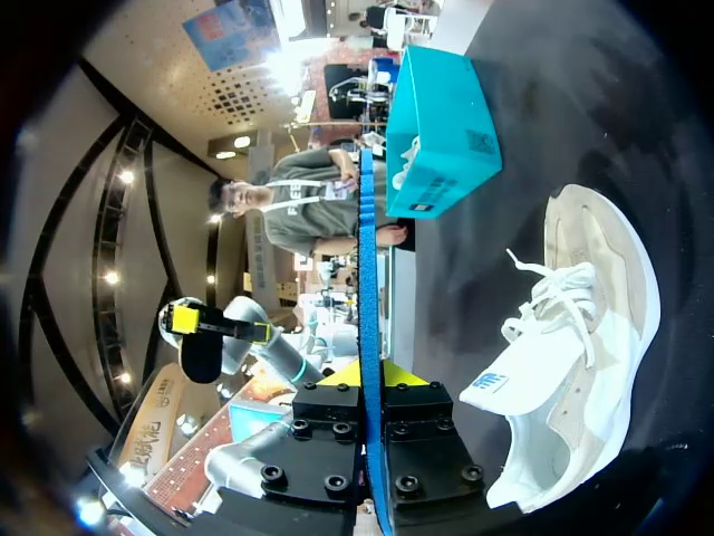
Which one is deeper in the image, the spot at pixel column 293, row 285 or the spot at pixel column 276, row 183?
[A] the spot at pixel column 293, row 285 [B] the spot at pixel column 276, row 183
[A] the spot at pixel column 293, row 285
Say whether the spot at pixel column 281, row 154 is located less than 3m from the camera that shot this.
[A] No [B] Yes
[A] No
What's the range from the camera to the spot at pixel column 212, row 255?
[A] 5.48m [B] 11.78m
[A] 5.48m
